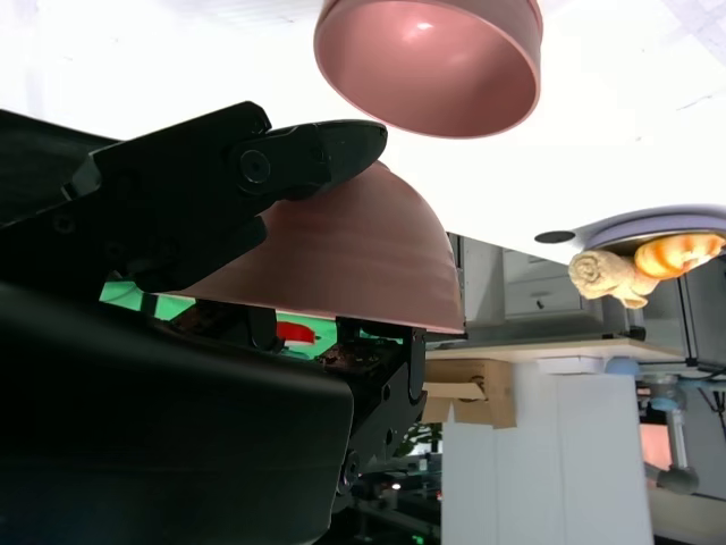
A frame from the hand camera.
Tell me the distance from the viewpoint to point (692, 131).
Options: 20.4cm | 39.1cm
39.1cm
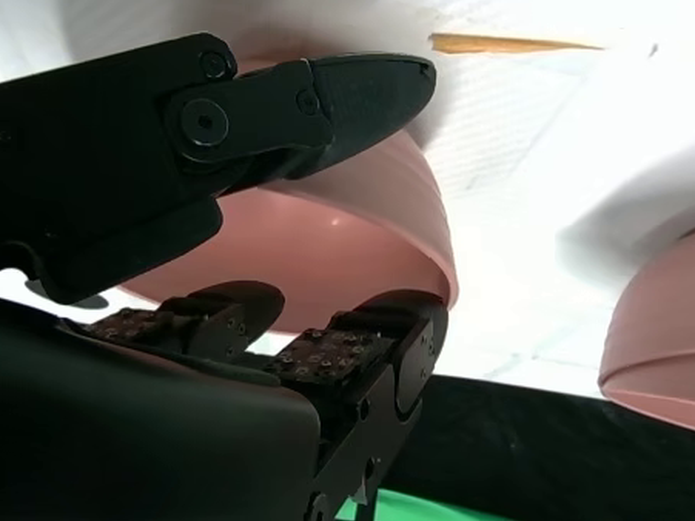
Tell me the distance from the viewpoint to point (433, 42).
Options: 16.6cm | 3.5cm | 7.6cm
16.6cm
